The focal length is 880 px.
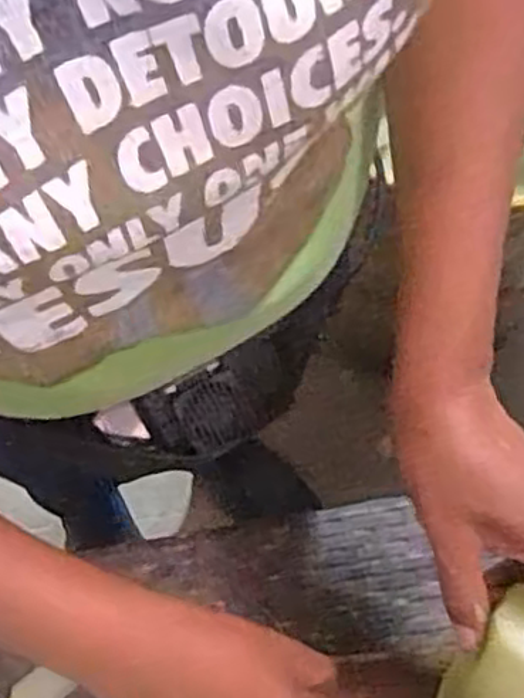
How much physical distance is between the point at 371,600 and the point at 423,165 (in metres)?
0.274

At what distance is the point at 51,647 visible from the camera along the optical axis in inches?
12.69

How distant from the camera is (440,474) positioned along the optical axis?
38.2 cm

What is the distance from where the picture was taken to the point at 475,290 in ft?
1.287

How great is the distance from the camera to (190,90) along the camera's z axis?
0.208 meters

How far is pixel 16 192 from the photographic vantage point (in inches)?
8.05

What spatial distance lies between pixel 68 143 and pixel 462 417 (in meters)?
0.237

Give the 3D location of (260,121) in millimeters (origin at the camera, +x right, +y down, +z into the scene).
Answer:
(-1, -51, 220)

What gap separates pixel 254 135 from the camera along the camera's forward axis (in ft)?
0.729

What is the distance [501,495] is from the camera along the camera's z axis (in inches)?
14.89

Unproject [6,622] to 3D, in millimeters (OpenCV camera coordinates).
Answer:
(-97, 103, 318)

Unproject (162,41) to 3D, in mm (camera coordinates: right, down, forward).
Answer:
(-21, -62, 198)

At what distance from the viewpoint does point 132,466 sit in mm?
547

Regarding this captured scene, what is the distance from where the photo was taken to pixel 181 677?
33.3cm

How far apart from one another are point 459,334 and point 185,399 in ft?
0.606

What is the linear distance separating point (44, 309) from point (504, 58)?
21.9cm
